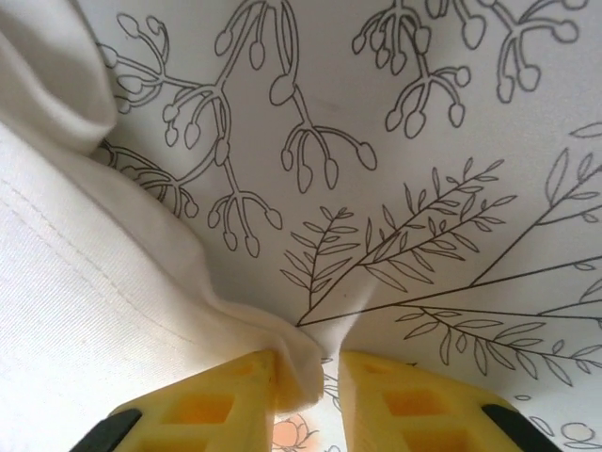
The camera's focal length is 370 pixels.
Operator: Camera distance of the spot at (x=424, y=199), in inches? Leave out the unit.
Robot: 2.6
Operator: The spot at (x=283, y=163) is how far from the camera, in inches? Leave out the unit.
Robot: 2.8
Operator: How far is the spot at (x=358, y=89) from where the picture was taken, in inches? Leave out the unit.
Robot: 2.4
Operator: Is the spot at (x=142, y=315) located more distant from the camera compared to the spot at (x=379, y=118)? Answer yes or no.
Robot: Yes.
Operator: Can you tell if the spot at (x=263, y=257) is more than 2 inches away from the camera? Answer yes or no.
Robot: Yes.
